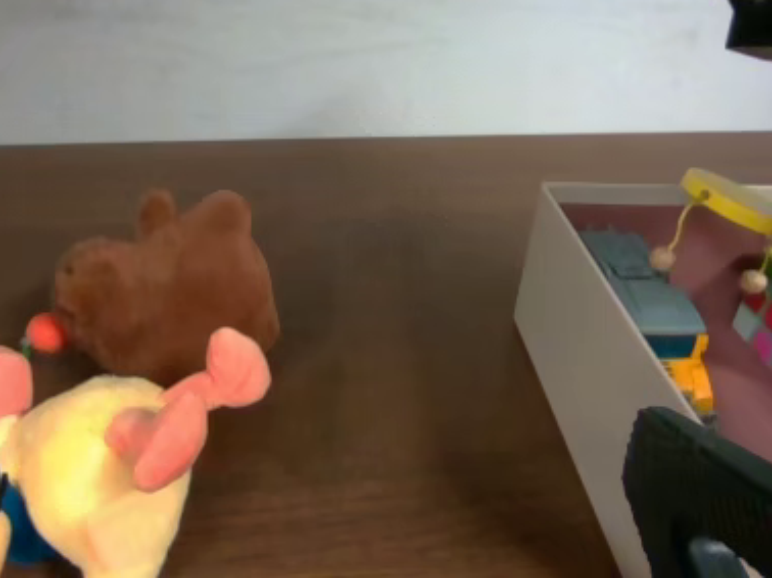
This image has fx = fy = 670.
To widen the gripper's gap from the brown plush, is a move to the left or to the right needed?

right

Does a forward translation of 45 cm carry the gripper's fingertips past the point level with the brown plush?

yes

